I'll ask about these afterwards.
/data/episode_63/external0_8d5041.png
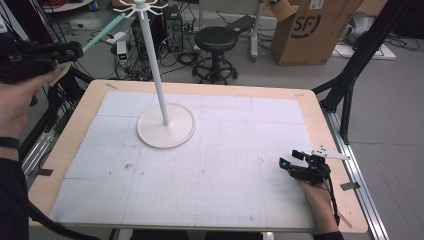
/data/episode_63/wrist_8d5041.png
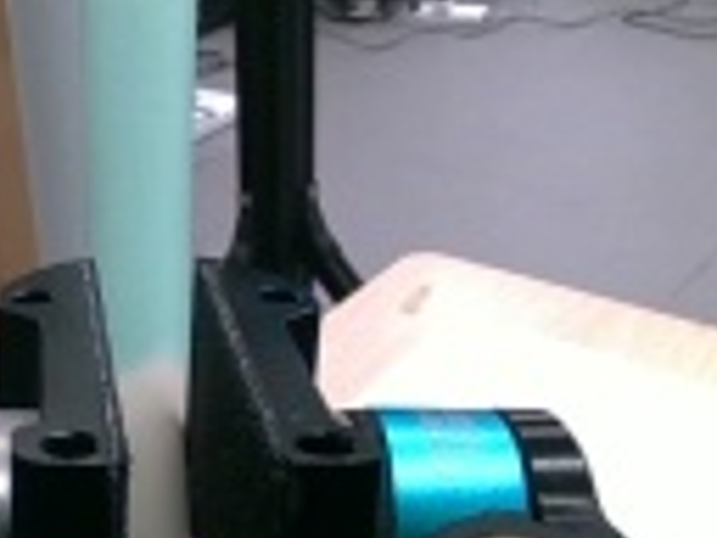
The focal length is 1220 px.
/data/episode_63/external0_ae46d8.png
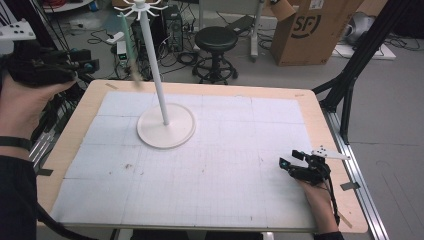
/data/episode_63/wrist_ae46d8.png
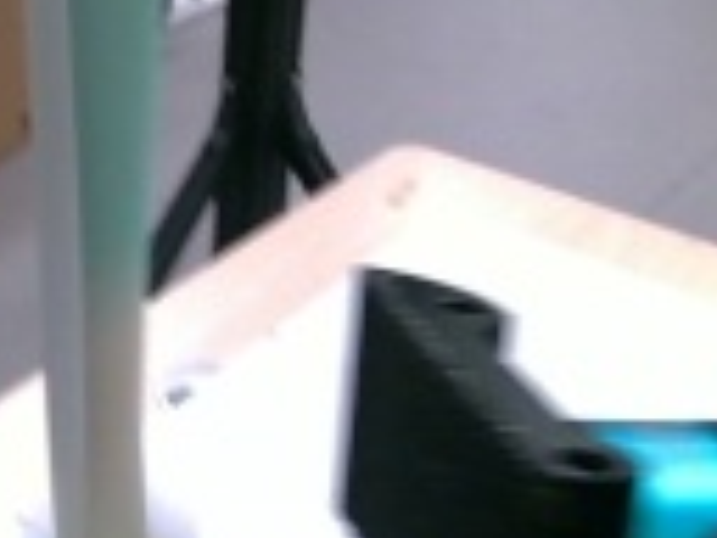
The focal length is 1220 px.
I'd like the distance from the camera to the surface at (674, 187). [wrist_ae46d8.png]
235.5 cm
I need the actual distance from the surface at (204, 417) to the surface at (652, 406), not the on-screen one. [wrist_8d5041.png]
73.0 cm
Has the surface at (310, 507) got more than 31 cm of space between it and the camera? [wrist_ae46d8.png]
Yes
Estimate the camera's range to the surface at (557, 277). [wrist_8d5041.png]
233.4 cm
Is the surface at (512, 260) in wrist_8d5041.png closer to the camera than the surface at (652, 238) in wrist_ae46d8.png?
No
